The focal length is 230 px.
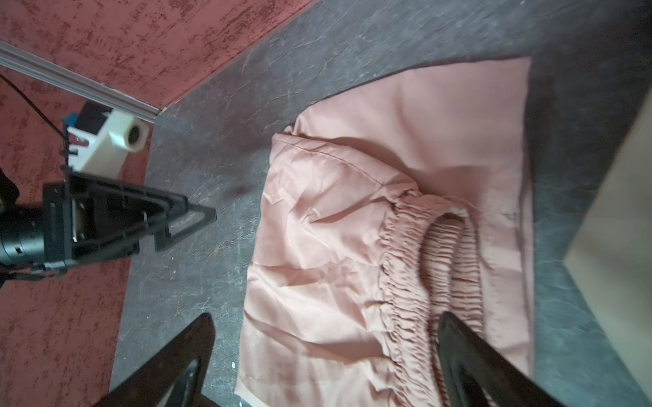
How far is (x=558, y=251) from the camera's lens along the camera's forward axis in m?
0.156

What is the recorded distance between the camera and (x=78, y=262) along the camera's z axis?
16.0 centimetres

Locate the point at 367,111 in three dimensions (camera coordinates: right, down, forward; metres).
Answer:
(0.048, -0.084, 0.238)

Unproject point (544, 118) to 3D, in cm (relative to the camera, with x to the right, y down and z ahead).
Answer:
(16.7, -5.6, 17.1)

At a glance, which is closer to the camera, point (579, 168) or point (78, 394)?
point (579, 168)

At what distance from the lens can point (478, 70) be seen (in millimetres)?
197

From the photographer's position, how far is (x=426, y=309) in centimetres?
15.1

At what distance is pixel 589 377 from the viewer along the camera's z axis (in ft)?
0.459

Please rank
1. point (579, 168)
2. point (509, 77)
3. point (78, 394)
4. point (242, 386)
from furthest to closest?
point (78, 394) > point (242, 386) > point (509, 77) > point (579, 168)

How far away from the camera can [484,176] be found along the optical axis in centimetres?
17.9

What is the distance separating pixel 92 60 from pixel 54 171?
0.262 meters

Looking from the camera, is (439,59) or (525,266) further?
(439,59)

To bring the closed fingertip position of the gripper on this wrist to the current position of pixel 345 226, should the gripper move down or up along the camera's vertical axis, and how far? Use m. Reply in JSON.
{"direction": "up", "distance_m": 0.027}

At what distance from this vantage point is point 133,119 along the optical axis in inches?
9.19

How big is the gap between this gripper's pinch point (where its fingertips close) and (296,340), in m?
0.163

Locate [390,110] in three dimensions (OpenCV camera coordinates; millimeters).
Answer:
(68, -81, 225)

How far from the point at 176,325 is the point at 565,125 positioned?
1.900ft

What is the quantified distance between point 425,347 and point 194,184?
474 millimetres

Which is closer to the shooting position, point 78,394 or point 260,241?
point 260,241

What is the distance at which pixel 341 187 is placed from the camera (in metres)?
0.223

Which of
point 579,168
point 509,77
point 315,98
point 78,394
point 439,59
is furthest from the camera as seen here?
point 78,394

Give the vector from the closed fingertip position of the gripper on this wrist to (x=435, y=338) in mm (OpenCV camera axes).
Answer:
(76, 36, 56)

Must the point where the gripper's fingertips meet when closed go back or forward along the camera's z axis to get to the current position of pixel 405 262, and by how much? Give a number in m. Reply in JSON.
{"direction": "forward", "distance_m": 0.065}

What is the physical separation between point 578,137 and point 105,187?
34.7 centimetres

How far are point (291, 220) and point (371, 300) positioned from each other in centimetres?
11.7

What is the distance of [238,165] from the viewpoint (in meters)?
0.391

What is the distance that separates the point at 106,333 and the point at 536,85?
932 mm
